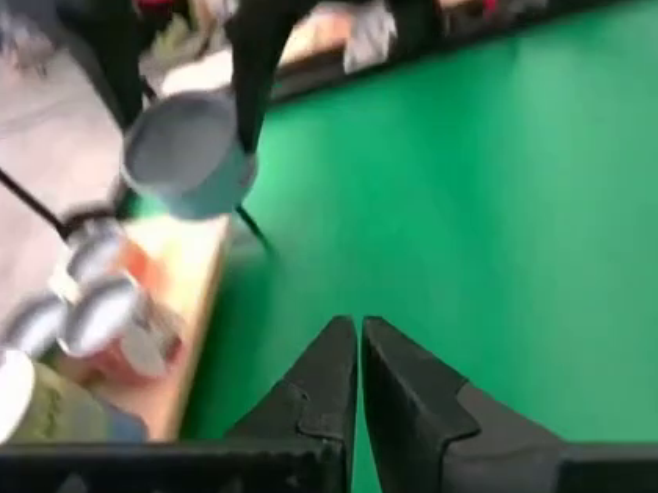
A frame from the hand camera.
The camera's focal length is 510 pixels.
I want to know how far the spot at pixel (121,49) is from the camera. From the lens, the spot at pixel (121,49) is about 23.3 cm away.
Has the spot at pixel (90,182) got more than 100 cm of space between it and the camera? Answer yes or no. Yes.
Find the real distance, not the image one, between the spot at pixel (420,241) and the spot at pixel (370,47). The 3D distance between the spot at pixel (420,241) and the spot at pixel (370,47) comes to 26.7 cm.
